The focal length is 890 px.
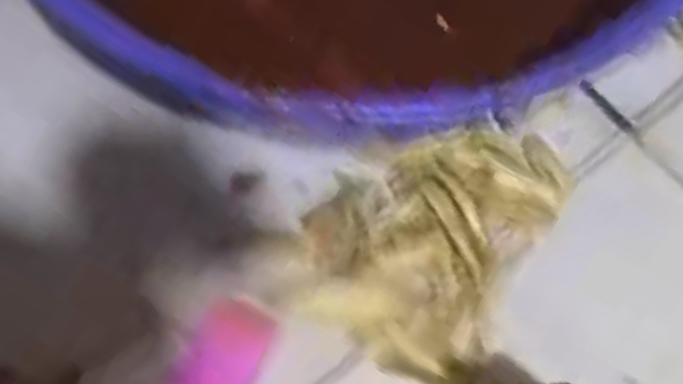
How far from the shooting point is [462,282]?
1.783ft

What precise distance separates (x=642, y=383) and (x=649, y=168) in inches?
5.50

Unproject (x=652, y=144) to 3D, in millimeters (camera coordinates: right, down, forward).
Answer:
(201, -29, 589)

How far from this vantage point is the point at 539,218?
0.555 meters

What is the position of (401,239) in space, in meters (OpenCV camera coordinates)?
(0.035, 0.029, 0.532)

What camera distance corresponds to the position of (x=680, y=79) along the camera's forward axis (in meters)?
0.608

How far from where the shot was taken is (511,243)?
551 mm

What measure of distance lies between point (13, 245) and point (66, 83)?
170 millimetres

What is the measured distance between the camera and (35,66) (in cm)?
64.4

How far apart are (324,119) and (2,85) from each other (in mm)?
240

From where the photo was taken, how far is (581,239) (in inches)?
21.74

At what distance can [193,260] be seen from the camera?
54.4 centimetres

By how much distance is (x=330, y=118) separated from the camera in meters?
0.562

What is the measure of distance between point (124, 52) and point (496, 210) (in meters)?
0.251

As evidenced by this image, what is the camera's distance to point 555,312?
54.2 centimetres

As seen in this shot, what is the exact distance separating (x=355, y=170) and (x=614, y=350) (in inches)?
7.50

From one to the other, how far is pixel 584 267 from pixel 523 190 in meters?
0.060

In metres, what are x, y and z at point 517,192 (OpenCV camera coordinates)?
(0.107, 0.001, 0.550)
